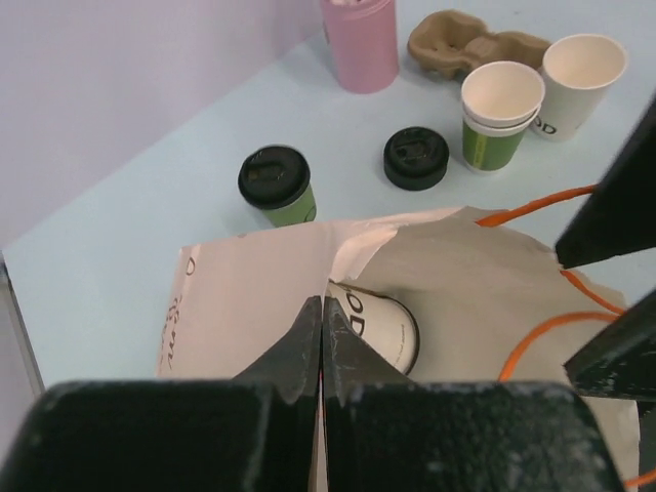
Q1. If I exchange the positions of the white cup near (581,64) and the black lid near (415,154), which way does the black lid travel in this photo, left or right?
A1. right

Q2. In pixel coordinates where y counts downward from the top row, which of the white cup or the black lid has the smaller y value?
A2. the white cup

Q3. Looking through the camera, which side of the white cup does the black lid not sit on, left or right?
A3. right

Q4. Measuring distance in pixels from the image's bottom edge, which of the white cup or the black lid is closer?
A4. the black lid

